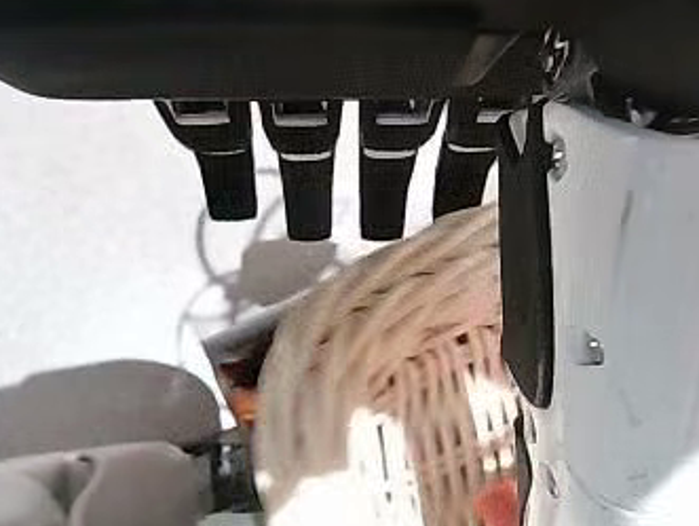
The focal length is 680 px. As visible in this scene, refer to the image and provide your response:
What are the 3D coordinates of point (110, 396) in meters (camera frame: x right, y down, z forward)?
(-0.171, 0.096, 0.490)

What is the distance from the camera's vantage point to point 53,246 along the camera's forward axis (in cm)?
49.6

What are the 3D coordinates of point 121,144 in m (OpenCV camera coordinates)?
(-0.169, -0.087, 0.512)

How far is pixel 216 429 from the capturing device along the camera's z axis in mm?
502

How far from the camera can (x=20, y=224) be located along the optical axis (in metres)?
0.493

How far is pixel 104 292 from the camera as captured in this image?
49.9 centimetres

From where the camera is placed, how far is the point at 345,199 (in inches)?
21.22

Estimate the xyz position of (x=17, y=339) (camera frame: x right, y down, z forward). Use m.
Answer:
(-0.234, 0.054, 0.484)

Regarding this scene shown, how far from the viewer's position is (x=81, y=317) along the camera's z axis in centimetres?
49.4

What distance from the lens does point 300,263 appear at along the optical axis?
20.67 inches

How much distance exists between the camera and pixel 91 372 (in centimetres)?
49.1

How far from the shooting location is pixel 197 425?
0.499 meters
